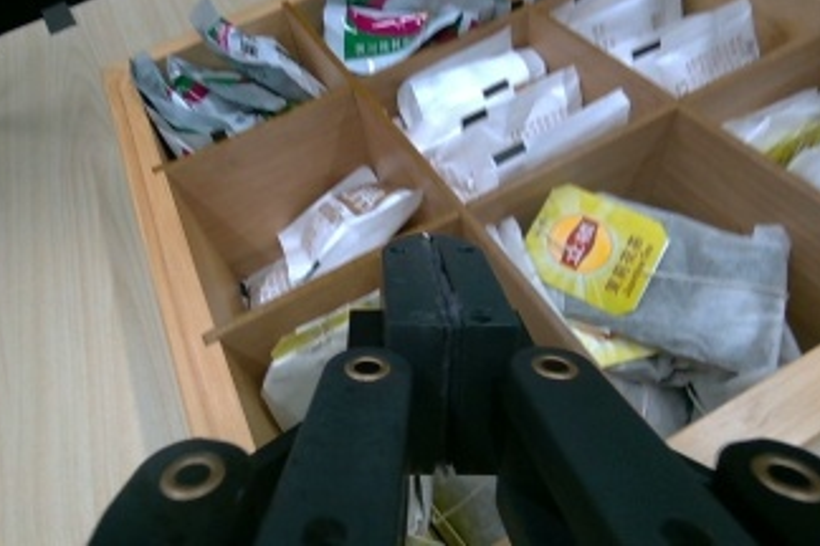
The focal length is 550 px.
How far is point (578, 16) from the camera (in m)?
0.199
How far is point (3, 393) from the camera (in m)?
0.223
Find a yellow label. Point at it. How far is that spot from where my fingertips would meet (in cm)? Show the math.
Where the fingertips would meet: pixel (422, 274), depth: about 11.2 cm
Yellow label: pixel (598, 254), depth: about 14.1 cm
Forward = object depth - fingertip depth = 14.1 - 11.2 = 2.9 cm
Right of the fingertips: about 4.8 cm
Down from the fingertips: about -0.3 cm
Total distance = sqrt(forward^2 + right^2 + down^2) = sqrt(2.9^2 + 4.8^2 + (-0.3)^2) = 5.6 cm
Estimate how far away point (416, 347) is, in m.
0.078
